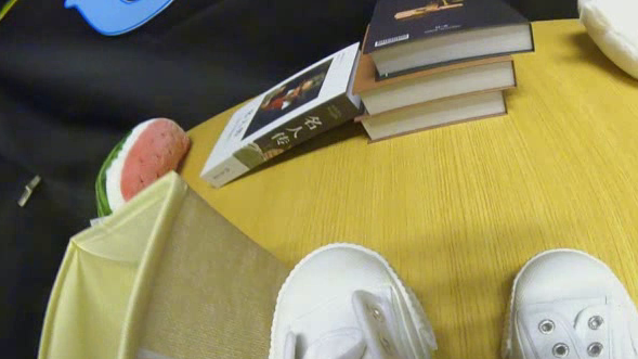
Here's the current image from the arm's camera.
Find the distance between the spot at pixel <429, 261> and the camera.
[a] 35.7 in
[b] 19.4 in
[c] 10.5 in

c

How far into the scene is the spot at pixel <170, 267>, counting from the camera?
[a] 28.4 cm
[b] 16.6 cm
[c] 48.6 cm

b

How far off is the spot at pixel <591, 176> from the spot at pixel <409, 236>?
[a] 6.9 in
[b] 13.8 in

a

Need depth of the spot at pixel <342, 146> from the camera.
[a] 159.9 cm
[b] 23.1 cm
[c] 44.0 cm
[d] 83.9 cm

c

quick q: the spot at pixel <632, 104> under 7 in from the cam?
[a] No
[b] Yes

a

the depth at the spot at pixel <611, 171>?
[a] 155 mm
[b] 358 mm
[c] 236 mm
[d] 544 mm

c

